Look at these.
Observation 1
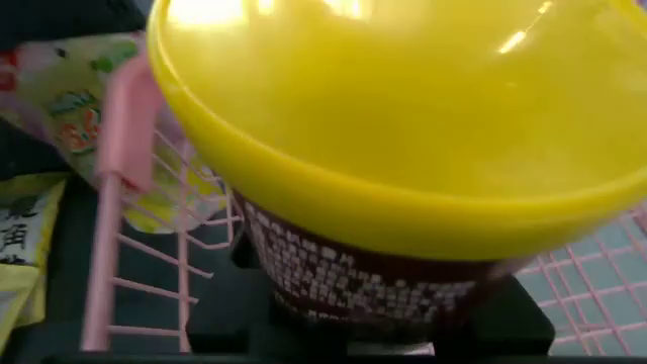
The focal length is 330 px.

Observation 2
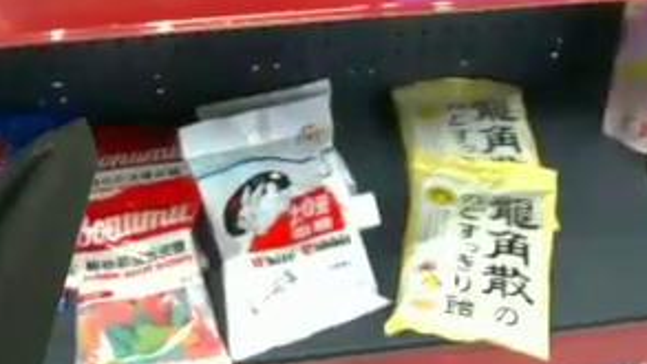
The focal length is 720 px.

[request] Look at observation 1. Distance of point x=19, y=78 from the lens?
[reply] Somewhere near 26.8 cm.
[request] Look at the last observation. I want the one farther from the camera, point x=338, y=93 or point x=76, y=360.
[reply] Point x=338, y=93, by depth.
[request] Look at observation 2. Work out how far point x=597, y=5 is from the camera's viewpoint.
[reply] Around 71.9 cm.
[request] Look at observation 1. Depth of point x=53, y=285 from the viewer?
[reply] Its depth is about 37.7 cm.
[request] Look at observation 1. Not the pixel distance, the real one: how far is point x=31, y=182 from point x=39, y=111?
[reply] Roughly 20.9 cm in a straight line.
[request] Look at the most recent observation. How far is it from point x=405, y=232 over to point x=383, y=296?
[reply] Estimated: 7.0 cm.
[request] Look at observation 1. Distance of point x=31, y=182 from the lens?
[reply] 43.0 cm or so.
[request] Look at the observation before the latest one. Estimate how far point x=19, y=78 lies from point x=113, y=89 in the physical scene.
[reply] roughly 15.3 cm
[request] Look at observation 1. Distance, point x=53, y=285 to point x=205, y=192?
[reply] I'd say 21.4 cm.
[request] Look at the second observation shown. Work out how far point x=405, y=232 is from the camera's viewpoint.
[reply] The camera is 66.3 cm from point x=405, y=232.
